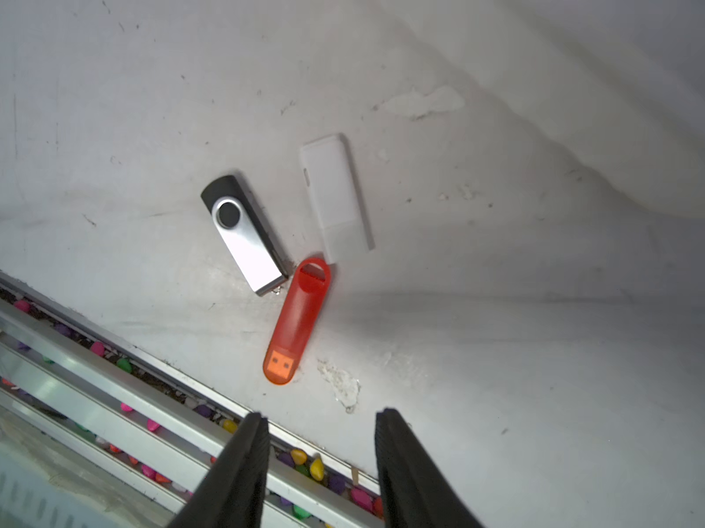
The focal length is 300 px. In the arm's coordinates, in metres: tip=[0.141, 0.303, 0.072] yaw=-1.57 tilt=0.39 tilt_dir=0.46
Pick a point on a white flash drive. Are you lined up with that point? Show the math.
White flash drive: at (336, 196)
Going straight down, the gripper lands at: (341, 353)
Offset right in the image ~ -0.002 m
Offset up in the image ~ 0.072 m
Image right, in the arm's axes = (cos(yaw), sin(yaw)) = (cos(-1.57), sin(-1.57)) = (0.001, -1.000)
Image up, in the arm's axes = (-sin(yaw), cos(yaw)) = (1.000, 0.001)
Move = offset right * image right + offset up * image up = -0.002 * (0.001, -1.000) + 0.072 * (1.000, 0.001) = (0.072, 0.002) m
New position = tip + move = (0.141, 0.303) + (0.072, 0.002) = (0.213, 0.305) m
Length of the move = sqrt(0.072**2 + 0.002**2) = 0.072 m
Lined up (within 0.02 m)? 0.072 >= 0.02, so no
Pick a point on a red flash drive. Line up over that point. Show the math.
Red flash drive: at (297, 320)
Going straight down, the gripper lands at: (341, 353)
Offset right in the image ~ -0.020 m
Offset up in the image ~ 0.018 m
Image right, in the arm's axes = (cos(yaw), sin(yaw)) = (cos(-1.57), sin(-1.57)) = (0.001, -1.000)
Image up, in the arm's axes = (-sin(yaw), cos(yaw)) = (1.000, 0.001)
Move = offset right * image right + offset up * image up = -0.020 * (0.001, -1.000) + 0.018 * (1.000, 0.001) = (0.018, 0.020) m
New position = tip + move = (0.141, 0.303) + (0.018, 0.020) = (0.159, 0.323) m
Length of the move = sqrt(0.018**2 + 0.020**2) = 0.027 m
Already lined up (within 0.02 m)? 0.027 >= 0.02, so no
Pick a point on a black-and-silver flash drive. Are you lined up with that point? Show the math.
Black-and-silver flash drive: at (244, 233)
Going straight down, the gripper lands at: (341, 353)
Offset right in the image ~ -0.045 m
Offset up in the image ~ 0.056 m
Image right, in the arm's axes = (cos(yaw), sin(yaw)) = (cos(-1.57), sin(-1.57)) = (0.001, -1.000)
Image up, in the arm's axes = (-sin(yaw), cos(yaw)) = (1.000, 0.001)
Move = offset right * image right + offset up * image up = -0.045 * (0.001, -1.000) + 0.056 * (1.000, 0.001) = (0.056, 0.045) m
New position = tip + move = (0.141, 0.303) + (0.056, 0.045) = (0.197, 0.348) m
Length of the move = sqrt(0.056**2 + 0.045**2) = 0.072 m
Lined up (within 0.02 m)? 0.072 >= 0.02, so no
